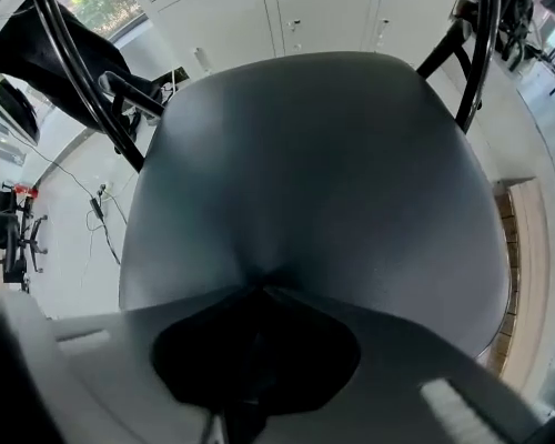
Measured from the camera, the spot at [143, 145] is 58.1 cm away.
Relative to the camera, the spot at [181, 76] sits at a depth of 62.3 cm.
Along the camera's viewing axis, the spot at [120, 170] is 54.8 cm out.
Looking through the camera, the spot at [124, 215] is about 49.4 cm away.
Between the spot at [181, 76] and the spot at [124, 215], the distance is 79.3 cm.
